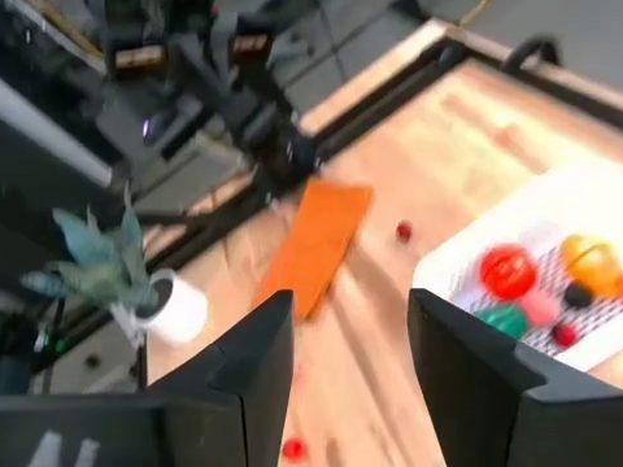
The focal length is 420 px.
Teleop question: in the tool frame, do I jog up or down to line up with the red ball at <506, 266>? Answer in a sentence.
In the gripper's frame, pointing straight at the red ball at <506, 266> requires the gripper to move down.
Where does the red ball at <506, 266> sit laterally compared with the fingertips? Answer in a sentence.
Centering the tool tip on the red ball at <506, 266> calls for a sideways translation of 0.175 meters to the right.
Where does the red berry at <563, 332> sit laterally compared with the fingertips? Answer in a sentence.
Centering the tool tip on the red berry at <563, 332> calls for a sideways translation of 0.212 meters to the right.
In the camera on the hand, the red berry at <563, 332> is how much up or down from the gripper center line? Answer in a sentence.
In the end effector frame, the vertical misalignment between the approach axis and the red berry at <563, 332> is 0.161 meters down.
